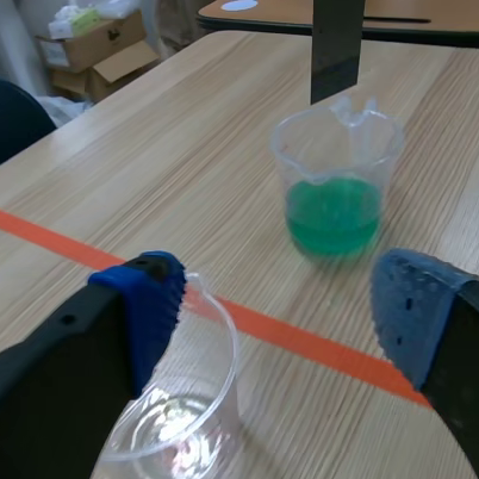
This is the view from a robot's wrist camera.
farther item, the strip @ (328,353) vs the translucent measuring cup @ (336,153): The translucent measuring cup.
the translucent measuring cup @ (336,153) breadth: 8 cm.
length estimate for the translucent measuring cup @ (336,153): 11 cm.
